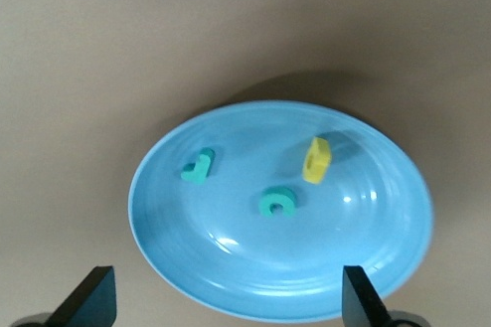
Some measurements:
The forward offset of the blue plate seen at (252,265) from the gripper's fingertips along the approach axis is 13.1 centimeters.
